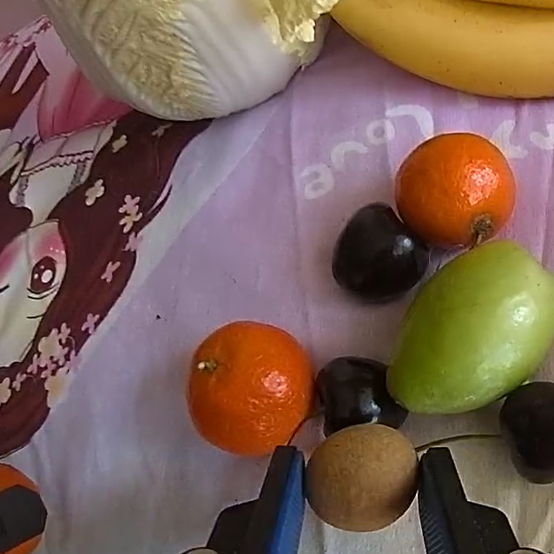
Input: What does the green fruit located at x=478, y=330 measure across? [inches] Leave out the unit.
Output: 1.4
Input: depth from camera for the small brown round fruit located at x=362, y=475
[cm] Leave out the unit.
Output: 11.2
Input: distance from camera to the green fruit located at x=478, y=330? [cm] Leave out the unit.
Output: 13.1
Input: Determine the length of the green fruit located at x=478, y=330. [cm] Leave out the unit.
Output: 5.2
